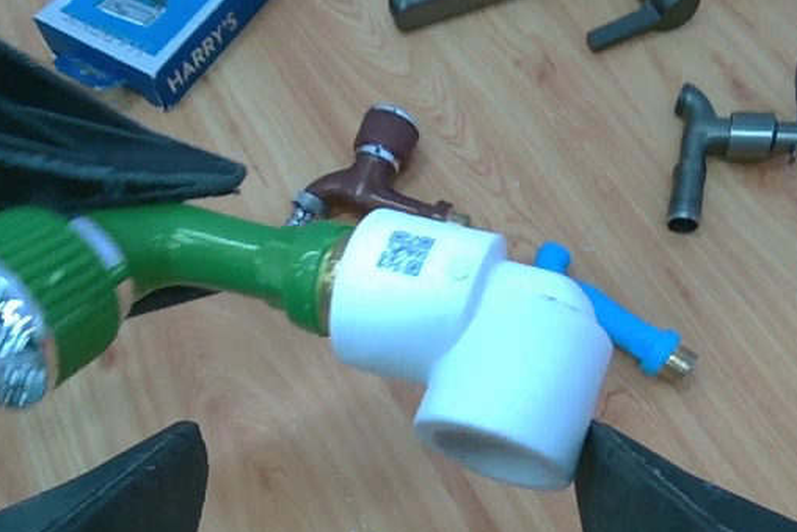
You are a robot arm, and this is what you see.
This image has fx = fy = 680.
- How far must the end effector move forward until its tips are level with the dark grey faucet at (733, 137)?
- 0.290 meters
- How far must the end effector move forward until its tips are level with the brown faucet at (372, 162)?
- 0.282 meters
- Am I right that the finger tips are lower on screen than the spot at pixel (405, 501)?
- no
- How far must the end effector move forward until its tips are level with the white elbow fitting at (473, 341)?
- 0.007 meters
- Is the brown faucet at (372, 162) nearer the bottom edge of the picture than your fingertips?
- no
